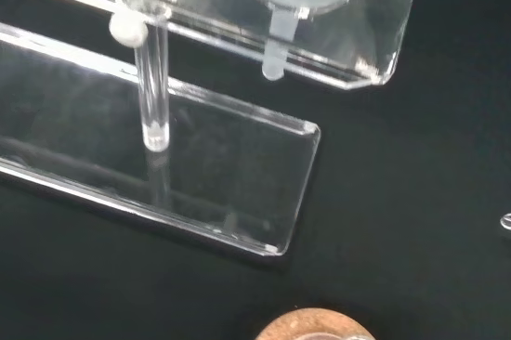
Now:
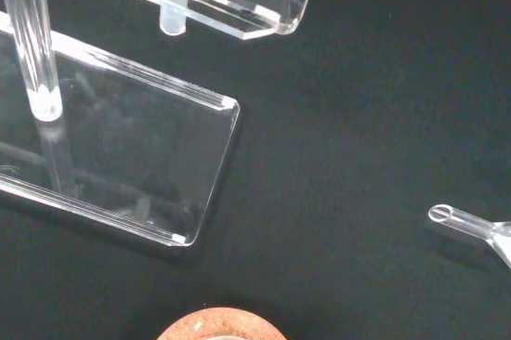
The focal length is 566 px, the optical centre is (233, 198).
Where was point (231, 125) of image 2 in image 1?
[313, 148]
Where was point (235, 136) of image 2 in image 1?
[317, 156]
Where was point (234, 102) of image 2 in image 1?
[315, 126]
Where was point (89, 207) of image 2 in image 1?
[194, 223]
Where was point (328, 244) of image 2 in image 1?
[406, 251]
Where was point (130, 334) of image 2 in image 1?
[234, 332]
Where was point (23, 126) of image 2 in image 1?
[137, 156]
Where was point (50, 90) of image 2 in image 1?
[161, 125]
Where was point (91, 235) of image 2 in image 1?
[196, 247]
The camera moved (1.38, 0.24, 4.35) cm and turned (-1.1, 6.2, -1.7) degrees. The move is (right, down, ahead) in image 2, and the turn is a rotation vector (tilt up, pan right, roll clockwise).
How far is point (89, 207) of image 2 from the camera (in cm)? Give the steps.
Same point in image 1: (194, 223)
Lens distortion: small
Without the rotation = (194, 223) rotated by (1.1, -6.2, 1.7) degrees = (131, 210)
Parallax in x = 131 - 89 = 42 px
Pixels from centre = 131 - 233 = -102 px
Depth = (focal length · move right - pixels from centre · move ahead) / parallax = (566 · 1.38 - (-102) · 4.35) / 42 = (781.08 - (-443.7)) / 42 = 1224.78 / 42 = 29.2 cm
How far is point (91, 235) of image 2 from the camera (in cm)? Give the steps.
Same point in image 1: (196, 247)
Lens distortion: small
Without the rotation = (196, 247) rotated by (1.1, -6.2, 1.7) degrees = (133, 235)
Parallax in x = 133 - 91 = 42 px
Pixels from centre = 133 - 233 = -100 px
Depth = (focal length · move right - pixels from centre · move ahead) / parallax = (566 · 1.38 - (-100) · 4.35) / 42 = (781.08 - (-435)) / 42 = 1216.08 / 42 = 29.0 cm
